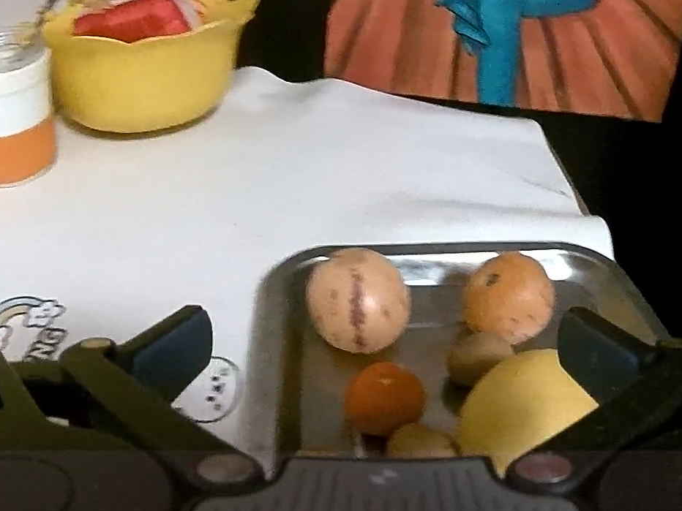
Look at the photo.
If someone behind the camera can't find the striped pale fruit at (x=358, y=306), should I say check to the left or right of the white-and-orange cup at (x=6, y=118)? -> right
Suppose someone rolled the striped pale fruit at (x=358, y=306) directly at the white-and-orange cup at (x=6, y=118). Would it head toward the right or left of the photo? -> left
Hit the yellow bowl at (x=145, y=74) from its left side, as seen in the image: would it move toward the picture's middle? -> yes
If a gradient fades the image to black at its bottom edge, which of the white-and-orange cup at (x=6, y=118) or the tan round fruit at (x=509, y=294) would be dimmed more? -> the tan round fruit
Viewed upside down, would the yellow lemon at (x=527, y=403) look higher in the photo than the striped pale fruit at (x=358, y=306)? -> yes
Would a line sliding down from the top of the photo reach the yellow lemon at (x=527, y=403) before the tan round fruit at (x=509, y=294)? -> no
